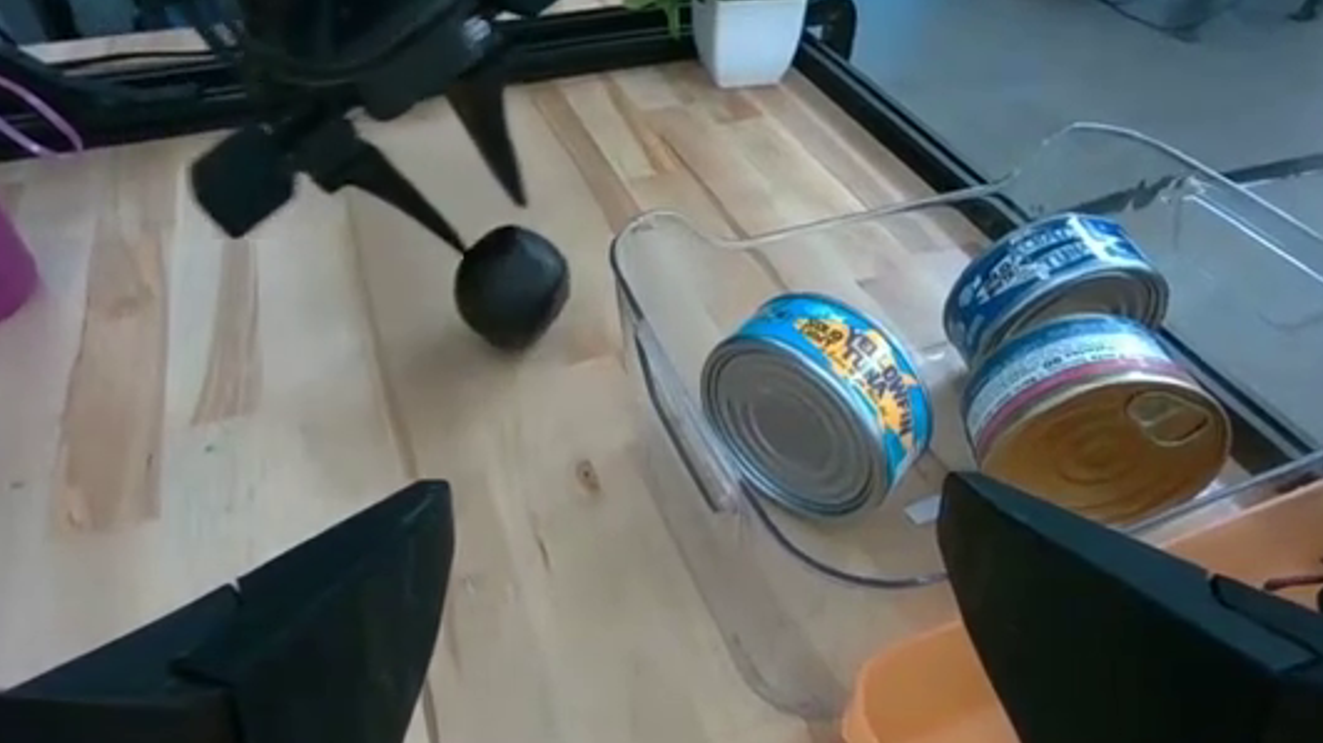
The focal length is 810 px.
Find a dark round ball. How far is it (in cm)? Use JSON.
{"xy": [512, 278], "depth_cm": 36.6}
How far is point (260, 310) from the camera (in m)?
0.42
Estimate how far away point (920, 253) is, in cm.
46.5
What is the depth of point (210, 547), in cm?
31.8
